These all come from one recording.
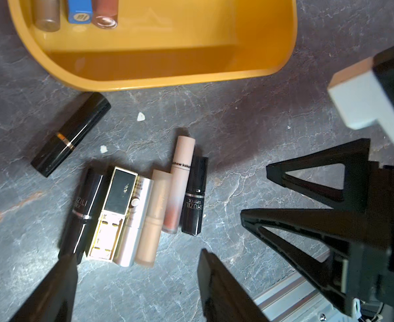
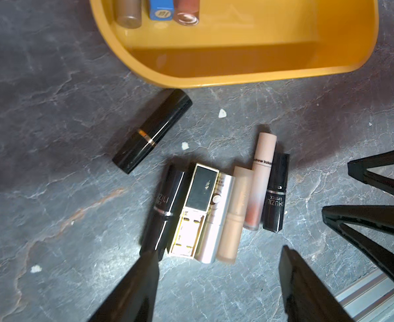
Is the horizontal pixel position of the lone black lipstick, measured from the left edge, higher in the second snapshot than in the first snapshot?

yes

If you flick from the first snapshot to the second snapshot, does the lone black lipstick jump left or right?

right

